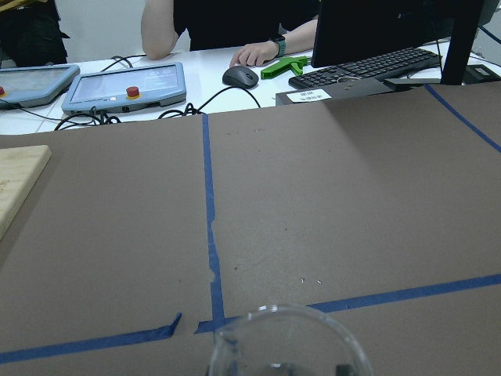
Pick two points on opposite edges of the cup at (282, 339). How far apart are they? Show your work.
True size ~ 11.7 cm
Edges: (213, 339), (357, 339)
Size in pixels = 357 - 213 = 144 px
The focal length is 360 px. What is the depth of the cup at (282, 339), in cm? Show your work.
Depth = focal length * true size / size in pixels = 360 * 11.7 / 144 = 29.2 cm
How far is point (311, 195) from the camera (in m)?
0.44
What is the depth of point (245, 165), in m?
0.50
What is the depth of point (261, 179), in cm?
46.9
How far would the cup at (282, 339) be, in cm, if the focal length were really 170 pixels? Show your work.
Depth = focal length * true size / size in pixels = 170 * 11.7 / 144 = 13.8 cm
